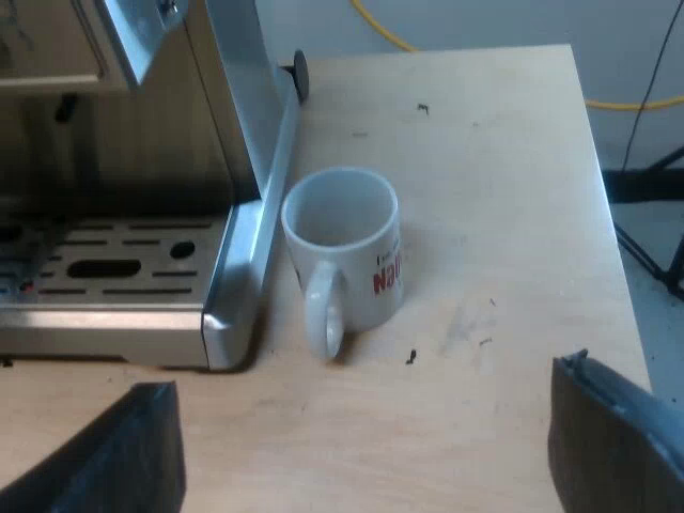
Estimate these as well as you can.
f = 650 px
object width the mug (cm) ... 7.8
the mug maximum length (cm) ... 12.6
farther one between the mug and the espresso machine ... espresso machine
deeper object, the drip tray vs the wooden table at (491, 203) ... wooden table
